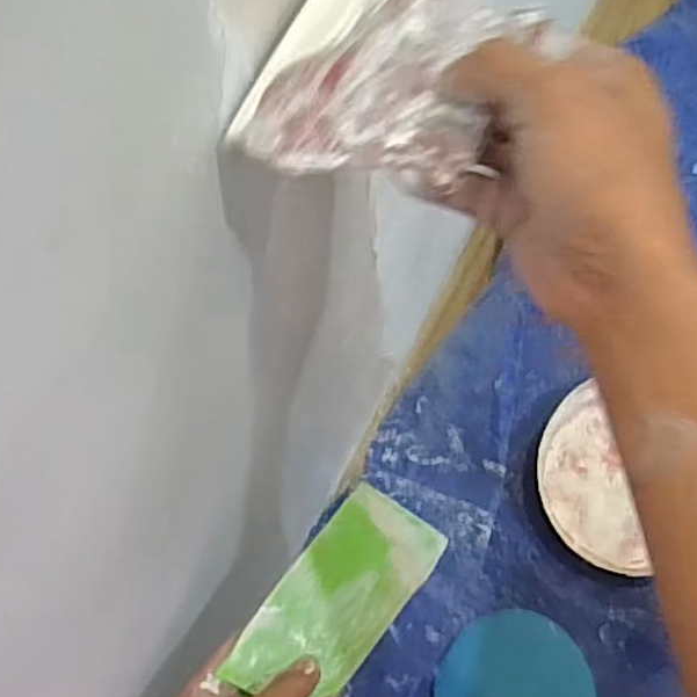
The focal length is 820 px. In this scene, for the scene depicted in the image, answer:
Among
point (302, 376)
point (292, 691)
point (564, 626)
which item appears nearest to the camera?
point (292, 691)

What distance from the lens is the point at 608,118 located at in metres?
0.288

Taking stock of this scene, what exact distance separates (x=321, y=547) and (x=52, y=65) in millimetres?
351

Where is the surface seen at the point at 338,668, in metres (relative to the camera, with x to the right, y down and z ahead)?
(-0.005, 0.212, 0.524)

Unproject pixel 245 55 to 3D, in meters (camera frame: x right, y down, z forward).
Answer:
(-0.040, -0.120, 0.359)

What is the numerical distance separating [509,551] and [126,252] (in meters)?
0.580

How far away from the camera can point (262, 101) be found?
0.365m

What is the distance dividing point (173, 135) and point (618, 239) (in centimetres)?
17.6

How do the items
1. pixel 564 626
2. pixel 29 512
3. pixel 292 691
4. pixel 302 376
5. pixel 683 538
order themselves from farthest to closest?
pixel 564 626
pixel 302 376
pixel 292 691
pixel 29 512
pixel 683 538

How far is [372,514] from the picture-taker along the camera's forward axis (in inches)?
21.61

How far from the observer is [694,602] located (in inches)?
11.52

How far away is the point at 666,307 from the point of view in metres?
0.280

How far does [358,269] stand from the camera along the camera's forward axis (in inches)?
24.43

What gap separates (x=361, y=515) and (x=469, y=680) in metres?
0.314

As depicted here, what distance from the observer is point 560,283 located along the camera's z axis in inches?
12.10

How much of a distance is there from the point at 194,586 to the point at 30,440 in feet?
0.889

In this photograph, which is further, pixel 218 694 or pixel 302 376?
pixel 302 376

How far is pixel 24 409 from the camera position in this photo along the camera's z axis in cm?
30.9

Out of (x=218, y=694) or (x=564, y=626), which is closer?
(x=218, y=694)

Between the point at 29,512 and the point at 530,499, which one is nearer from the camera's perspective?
the point at 29,512

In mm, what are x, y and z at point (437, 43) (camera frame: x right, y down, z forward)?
(39, -126, 353)

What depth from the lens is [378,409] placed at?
0.873m

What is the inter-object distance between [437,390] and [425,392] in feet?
0.054
